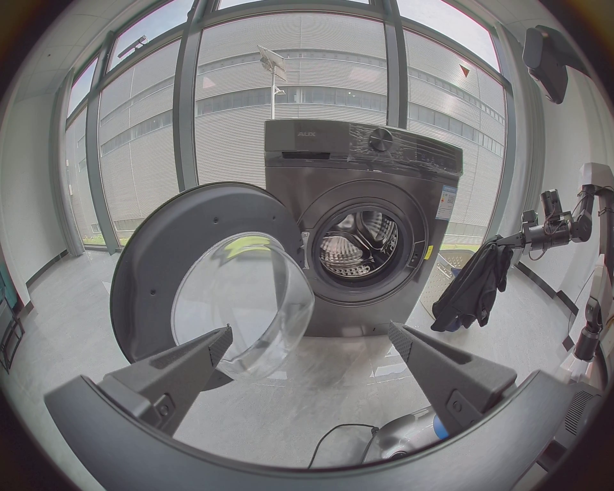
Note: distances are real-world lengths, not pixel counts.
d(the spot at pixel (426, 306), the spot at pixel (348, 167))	94.9 cm.
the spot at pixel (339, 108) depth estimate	90.2 cm.
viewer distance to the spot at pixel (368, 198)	43.4 cm.
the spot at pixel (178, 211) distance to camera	17.4 cm.
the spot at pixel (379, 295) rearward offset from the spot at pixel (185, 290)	39.2 cm.
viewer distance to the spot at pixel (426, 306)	83.2 cm.
